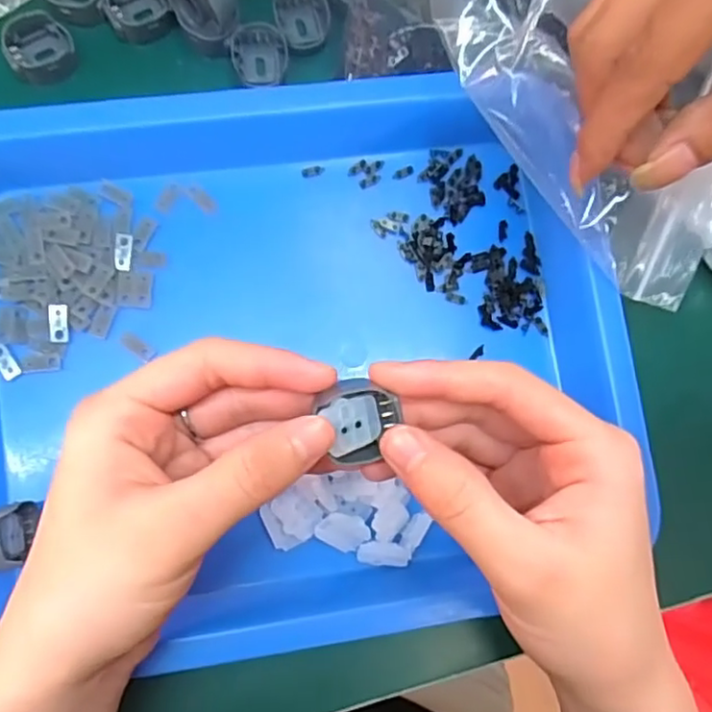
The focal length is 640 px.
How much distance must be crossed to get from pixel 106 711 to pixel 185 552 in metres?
0.077

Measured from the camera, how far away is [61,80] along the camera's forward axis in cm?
29.5

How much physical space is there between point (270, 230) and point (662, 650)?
0.724ft

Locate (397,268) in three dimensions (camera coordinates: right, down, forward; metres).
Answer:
(0.018, -0.039, 0.291)

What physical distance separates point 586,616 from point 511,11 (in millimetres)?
220

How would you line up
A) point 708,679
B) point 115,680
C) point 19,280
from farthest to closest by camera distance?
point 708,679
point 19,280
point 115,680

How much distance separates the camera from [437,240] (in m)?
0.293

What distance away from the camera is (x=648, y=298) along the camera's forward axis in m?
0.267

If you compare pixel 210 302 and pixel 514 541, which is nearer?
pixel 514 541

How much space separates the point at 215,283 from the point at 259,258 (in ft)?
0.075

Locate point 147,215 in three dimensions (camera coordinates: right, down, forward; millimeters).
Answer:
(-92, -62, 282)

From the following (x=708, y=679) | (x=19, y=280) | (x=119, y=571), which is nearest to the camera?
(x=119, y=571)

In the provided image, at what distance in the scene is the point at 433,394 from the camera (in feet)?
0.670

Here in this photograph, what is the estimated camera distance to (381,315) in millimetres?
286

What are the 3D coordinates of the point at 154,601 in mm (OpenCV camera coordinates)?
(-57, 69, 175)

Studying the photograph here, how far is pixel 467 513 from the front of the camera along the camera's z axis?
18.7cm

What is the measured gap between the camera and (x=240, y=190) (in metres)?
0.290

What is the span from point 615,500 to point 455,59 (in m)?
0.180

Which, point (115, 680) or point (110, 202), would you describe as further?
point (110, 202)

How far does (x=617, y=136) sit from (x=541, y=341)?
10.2cm

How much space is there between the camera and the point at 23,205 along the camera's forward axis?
10.89 inches

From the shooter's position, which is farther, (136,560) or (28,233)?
(28,233)

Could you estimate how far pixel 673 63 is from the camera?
0.196 metres
